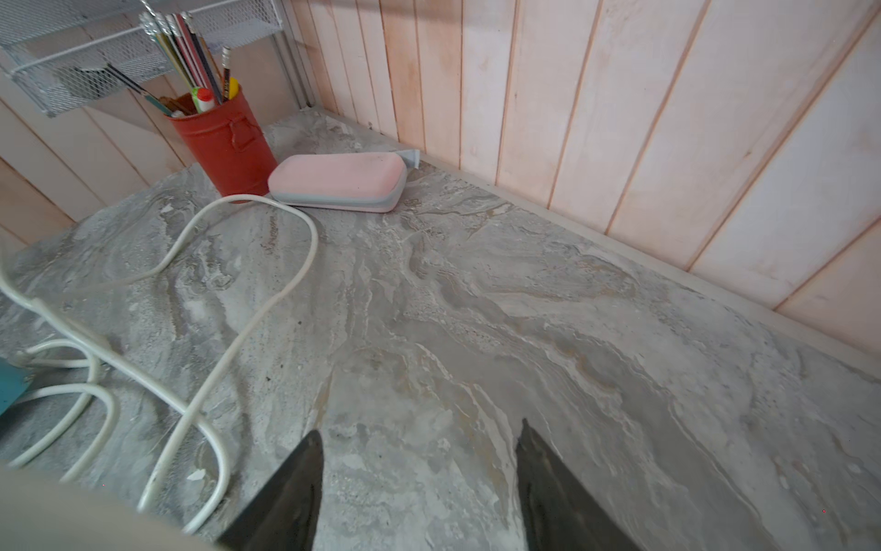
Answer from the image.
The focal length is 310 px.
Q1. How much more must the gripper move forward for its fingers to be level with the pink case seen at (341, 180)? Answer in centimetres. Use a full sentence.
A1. In the pointing direction, the distance still to close between the jaws and the pink case seen at (341, 180) is 31.1 centimetres.

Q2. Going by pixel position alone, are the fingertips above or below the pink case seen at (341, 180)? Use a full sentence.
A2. The fingertips appear below the pink case seen at (341, 180) in the frame.

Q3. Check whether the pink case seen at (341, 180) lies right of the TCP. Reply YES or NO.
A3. NO

